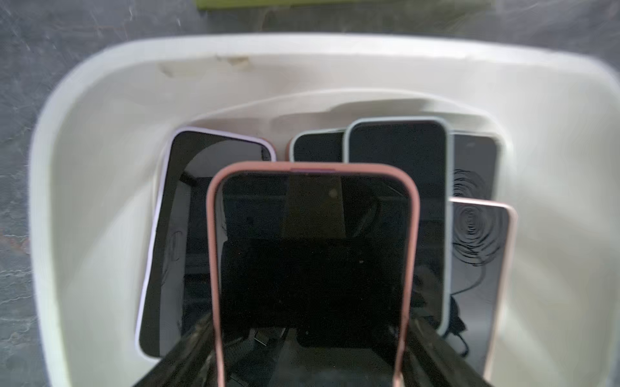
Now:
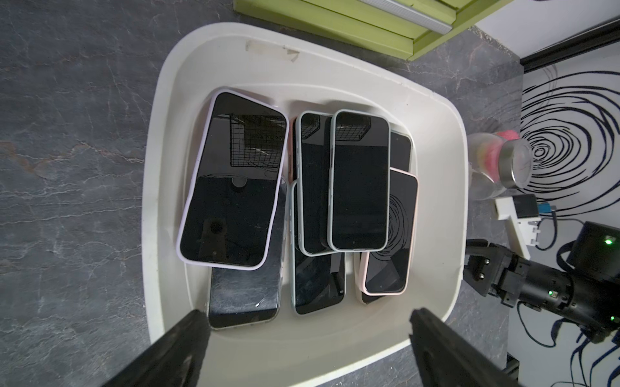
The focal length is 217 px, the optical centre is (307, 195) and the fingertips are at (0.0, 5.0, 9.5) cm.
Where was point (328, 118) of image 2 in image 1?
[338, 136]
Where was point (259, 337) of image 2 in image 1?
out of view
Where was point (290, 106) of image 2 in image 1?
[279, 128]
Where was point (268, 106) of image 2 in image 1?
[240, 136]
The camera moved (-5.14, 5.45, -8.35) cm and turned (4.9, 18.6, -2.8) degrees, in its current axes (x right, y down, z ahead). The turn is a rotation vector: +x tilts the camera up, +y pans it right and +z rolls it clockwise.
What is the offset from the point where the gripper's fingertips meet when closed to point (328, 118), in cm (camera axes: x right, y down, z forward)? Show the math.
Same point in image 1: (338, 136)
Lens distortion: small
Corrected for the turn = (338, 136) rotated by (-4.9, -18.6, 2.8) degrees = (269, 155)
Shift in x = 269 - 328 = -59 px
Pixels from centre = 269 - 307 = -38 px
Depth = (focal length * move right - pixels from centre * move ahead) / shift = (217 * (-5.14) - (-38) * (-8.35)) / (-59) = (-1115.38 - 317.3) / (-59) = -1432.68 / (-59) = 24.3 cm
Right of the camera ~ 2.4 cm
Down from the camera ~ -8.2 cm
From the fingertips = (right, down, depth) - fingertips = (2.4, -8.2, 24.3) - (0.0, 5.0, 9.5) = (2.4, -13.2, 14.8) cm
Between the fingers? no
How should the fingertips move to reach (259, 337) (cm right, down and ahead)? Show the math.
Same point in image 1: out of view, so can't triangulate
Depth by eye ~ 22.4 cm
Right of the camera ~ -5.0 cm
Down from the camera ~ 13.8 cm
From the fingertips = (right, down, depth) - fingertips = (-5.0, 13.8, 22.4) - (0.0, 5.0, 9.5) = (-5.0, 8.8, 12.9) cm
Between the fingers? no
